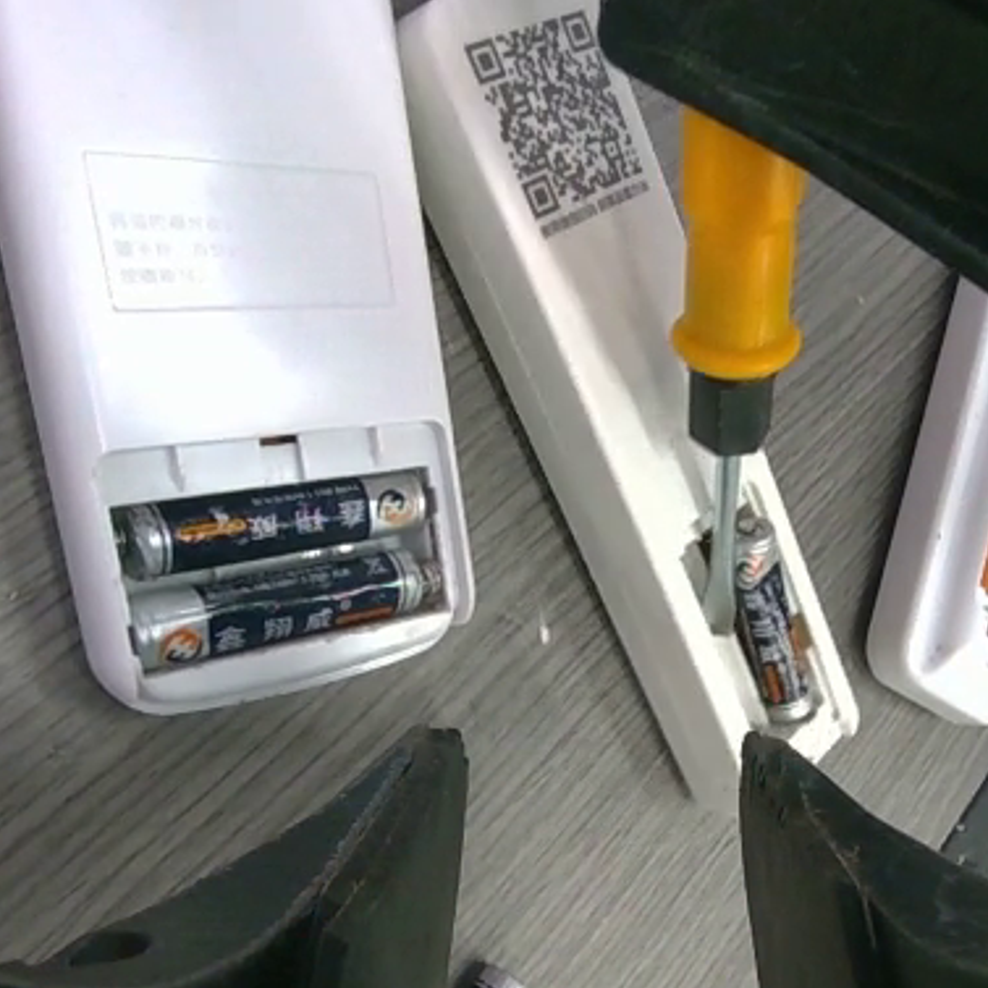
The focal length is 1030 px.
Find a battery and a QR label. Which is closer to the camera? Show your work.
Battery: at (187, 533), depth ≈ 12.9 cm
QR label: at (543, 74), depth ≈ 15.4 cm
Depths: 12.9 < 15.4
Answer: battery
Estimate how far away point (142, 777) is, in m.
0.14
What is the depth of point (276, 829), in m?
0.15
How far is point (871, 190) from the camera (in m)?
0.12
